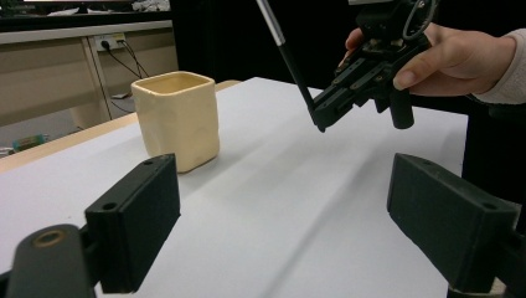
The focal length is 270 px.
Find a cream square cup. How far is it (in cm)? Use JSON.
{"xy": [178, 119], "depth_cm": 31.0}
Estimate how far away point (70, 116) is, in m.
2.01
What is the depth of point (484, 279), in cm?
6.8
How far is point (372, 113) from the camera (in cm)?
54.0
